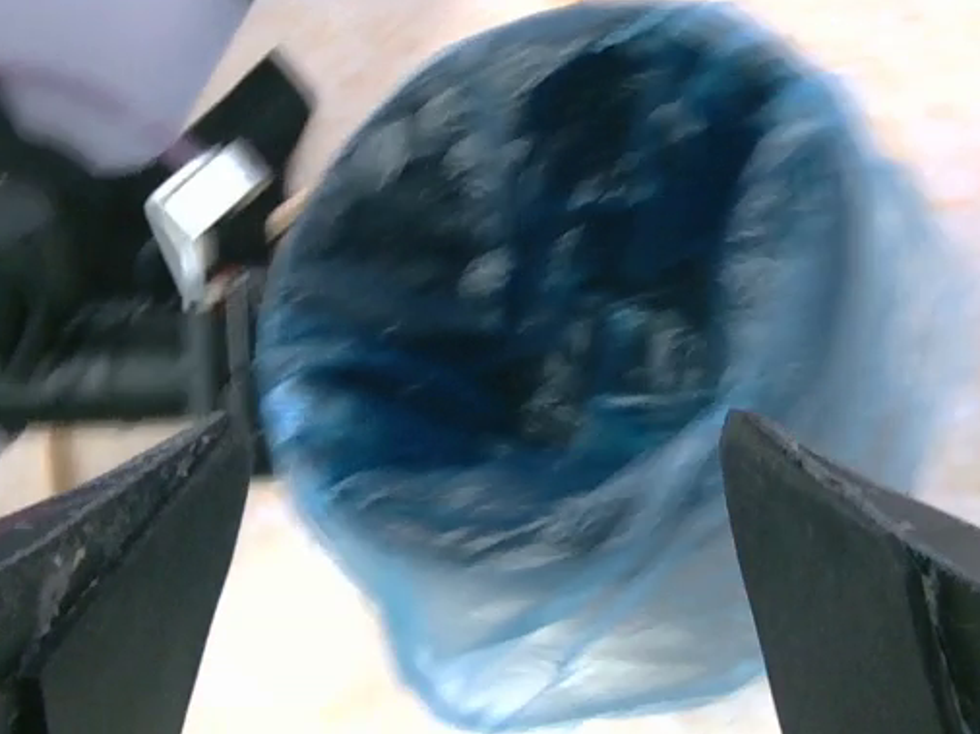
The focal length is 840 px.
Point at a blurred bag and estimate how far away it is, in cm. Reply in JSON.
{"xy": [593, 614], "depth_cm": 24.0}
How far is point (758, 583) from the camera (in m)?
0.127
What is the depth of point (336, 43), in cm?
83.0
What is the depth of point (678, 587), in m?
0.236
